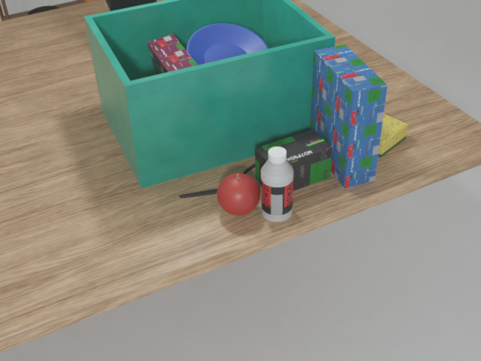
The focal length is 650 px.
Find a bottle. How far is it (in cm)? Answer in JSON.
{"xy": [276, 186], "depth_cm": 108.3}
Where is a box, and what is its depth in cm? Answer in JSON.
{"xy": [302, 158], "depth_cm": 115.8}
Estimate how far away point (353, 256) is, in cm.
194.4
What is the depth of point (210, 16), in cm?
139.2
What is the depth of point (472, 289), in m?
1.832
